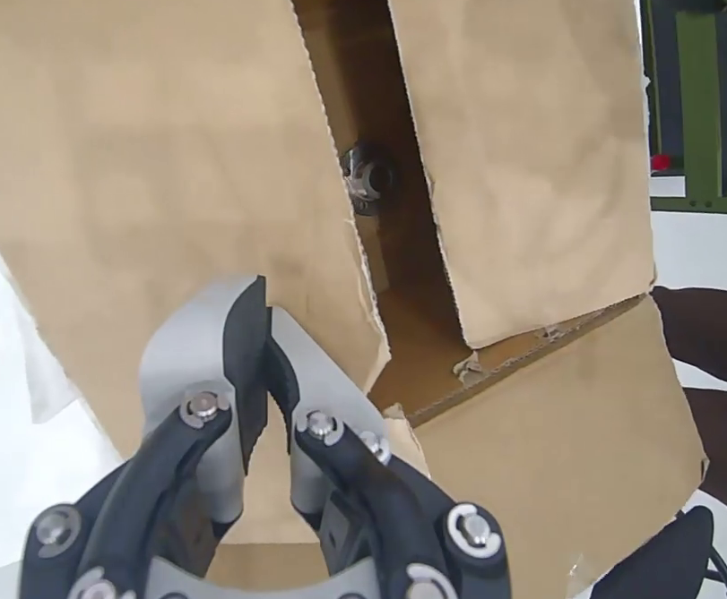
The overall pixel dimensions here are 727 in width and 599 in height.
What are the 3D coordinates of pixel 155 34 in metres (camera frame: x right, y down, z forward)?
(-0.063, -0.083, 0.122)

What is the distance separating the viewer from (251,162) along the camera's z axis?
13.9 centimetres

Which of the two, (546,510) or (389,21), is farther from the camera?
(389,21)

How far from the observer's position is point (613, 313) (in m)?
0.279

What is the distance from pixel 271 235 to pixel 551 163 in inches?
6.74

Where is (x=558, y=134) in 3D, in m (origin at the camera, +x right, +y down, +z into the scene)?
(0.099, -0.085, 0.245)

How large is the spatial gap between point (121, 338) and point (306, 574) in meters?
0.137

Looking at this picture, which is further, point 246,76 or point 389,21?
point 389,21

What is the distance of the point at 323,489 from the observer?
0.269ft

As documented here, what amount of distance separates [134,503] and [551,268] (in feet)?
0.822

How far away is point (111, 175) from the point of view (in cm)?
13.0

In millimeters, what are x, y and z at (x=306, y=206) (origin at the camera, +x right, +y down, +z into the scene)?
(-19, -32, 146)

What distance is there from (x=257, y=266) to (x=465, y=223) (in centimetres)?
13.7

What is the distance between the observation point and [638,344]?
279 mm

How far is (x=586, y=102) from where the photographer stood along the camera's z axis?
0.799 feet

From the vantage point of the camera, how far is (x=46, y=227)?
129mm

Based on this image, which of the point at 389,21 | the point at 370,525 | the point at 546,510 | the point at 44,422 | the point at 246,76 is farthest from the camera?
the point at 389,21

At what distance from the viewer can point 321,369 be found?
0.346ft

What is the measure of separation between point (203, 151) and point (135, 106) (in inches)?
1.01

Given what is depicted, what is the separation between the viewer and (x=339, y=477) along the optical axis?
78 millimetres

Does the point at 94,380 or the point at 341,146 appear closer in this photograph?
the point at 94,380

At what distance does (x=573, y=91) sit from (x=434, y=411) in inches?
6.98

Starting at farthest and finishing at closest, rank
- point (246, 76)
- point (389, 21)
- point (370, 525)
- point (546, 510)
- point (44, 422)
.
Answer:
point (389, 21), point (44, 422), point (546, 510), point (246, 76), point (370, 525)
